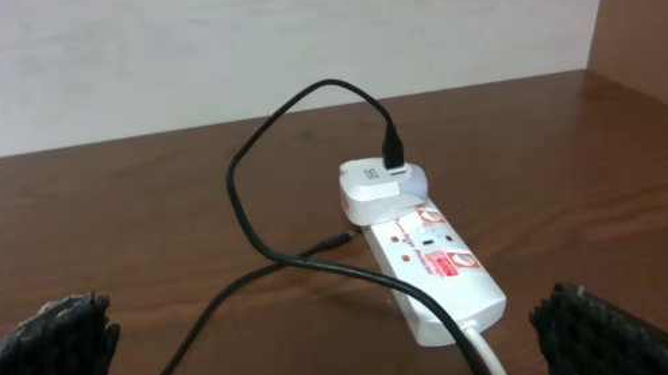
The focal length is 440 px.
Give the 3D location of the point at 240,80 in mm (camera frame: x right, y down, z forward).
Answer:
(-123, -142, 569)

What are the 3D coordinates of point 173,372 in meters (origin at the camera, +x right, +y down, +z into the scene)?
(-0.103, 0.118, 0.278)

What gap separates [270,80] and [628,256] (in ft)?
1.425

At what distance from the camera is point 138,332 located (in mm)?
305

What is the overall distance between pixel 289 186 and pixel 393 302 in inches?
7.09

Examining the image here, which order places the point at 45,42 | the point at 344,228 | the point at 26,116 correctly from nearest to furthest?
the point at 344,228, the point at 45,42, the point at 26,116

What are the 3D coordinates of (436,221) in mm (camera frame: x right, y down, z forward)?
(78, 26, 340)

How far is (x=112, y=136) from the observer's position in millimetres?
567

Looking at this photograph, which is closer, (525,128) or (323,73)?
(525,128)

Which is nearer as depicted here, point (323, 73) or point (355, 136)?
point (355, 136)

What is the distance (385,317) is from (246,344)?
96 millimetres

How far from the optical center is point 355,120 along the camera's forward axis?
569 mm

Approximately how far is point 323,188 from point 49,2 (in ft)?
1.243

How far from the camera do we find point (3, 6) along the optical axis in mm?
463

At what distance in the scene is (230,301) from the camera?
12.81 inches

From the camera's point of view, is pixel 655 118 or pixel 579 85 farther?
pixel 579 85

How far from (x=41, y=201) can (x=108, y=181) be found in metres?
0.070

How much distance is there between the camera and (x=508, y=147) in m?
0.486

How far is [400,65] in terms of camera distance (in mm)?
609

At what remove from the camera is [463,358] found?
0.904 feet

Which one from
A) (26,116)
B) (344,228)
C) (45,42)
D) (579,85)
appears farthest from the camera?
(579,85)

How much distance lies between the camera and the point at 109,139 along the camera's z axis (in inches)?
22.42

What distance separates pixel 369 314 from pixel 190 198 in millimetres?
230
